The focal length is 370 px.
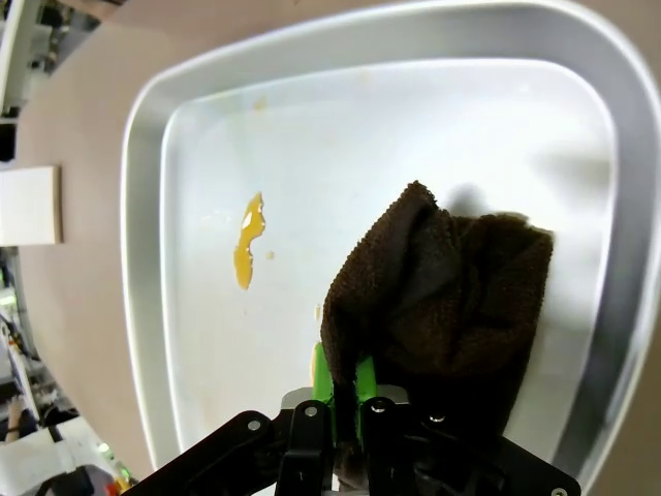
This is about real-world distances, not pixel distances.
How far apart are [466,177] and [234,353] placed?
16.9 centimetres

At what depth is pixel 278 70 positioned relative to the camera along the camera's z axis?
0.569 feet

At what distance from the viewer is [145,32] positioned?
0.260 m

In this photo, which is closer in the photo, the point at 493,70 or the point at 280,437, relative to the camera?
the point at 280,437

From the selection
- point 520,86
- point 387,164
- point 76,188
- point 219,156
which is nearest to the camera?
point 520,86

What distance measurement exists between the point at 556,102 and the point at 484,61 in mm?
32

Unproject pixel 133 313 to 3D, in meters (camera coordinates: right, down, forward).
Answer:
(-0.146, 0.044, 0.252)

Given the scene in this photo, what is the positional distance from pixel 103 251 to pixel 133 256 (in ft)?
0.412

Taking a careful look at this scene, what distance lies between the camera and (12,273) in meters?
1.527

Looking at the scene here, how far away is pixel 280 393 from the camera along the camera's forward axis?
208 millimetres

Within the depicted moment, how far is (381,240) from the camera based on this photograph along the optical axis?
0.373ft

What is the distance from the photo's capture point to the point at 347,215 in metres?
0.169

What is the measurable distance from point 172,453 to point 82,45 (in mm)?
488

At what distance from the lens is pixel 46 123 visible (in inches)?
18.12

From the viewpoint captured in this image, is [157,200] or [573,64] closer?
[573,64]

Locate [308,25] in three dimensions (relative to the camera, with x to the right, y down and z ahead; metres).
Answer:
(-0.010, -0.097, 0.140)

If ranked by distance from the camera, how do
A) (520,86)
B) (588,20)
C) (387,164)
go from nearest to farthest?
(588,20) → (520,86) → (387,164)

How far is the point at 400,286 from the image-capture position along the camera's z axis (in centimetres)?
11.7

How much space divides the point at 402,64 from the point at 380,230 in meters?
0.080

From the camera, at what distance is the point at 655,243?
87 mm

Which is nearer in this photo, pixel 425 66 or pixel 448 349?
pixel 448 349

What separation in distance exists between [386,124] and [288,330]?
115 mm

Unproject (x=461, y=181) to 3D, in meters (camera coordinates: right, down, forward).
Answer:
(0.050, -0.028, 0.138)
